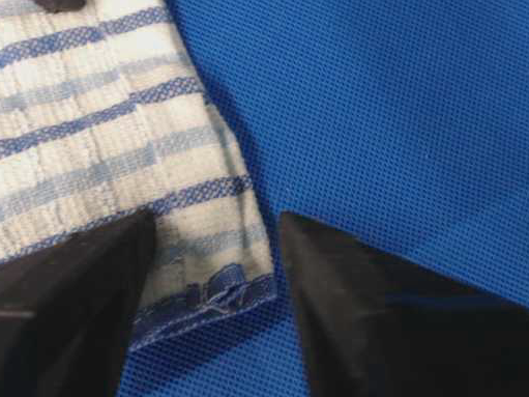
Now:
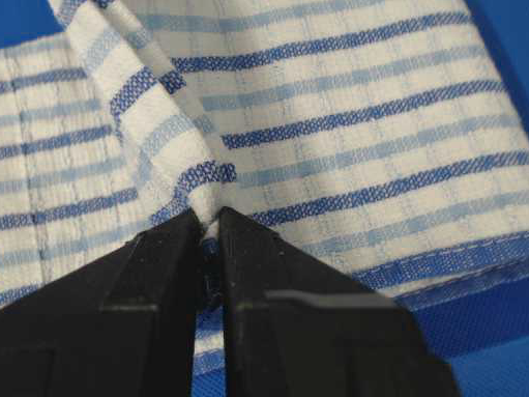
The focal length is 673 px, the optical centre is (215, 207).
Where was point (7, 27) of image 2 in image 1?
out of view
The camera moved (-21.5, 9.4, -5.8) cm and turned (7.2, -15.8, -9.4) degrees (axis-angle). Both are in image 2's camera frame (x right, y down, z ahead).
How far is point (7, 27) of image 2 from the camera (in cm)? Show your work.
Same point in image 1: out of view, so can't triangulate
Depth ≈ 26.7 cm
